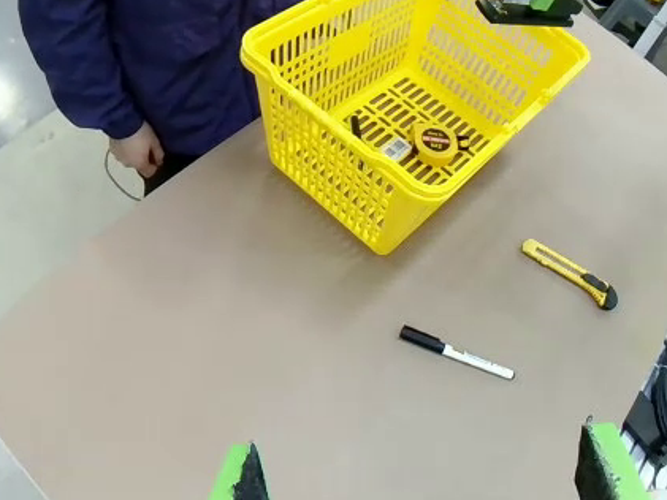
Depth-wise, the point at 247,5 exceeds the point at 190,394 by 21.7 cm.
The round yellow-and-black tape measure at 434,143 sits 73.3 cm from the camera.
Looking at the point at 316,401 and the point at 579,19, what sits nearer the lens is the point at 316,401.
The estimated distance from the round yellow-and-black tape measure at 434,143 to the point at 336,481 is 43.8 cm.
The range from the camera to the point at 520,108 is 72.3 cm.
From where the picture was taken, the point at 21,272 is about 149.6 cm away.
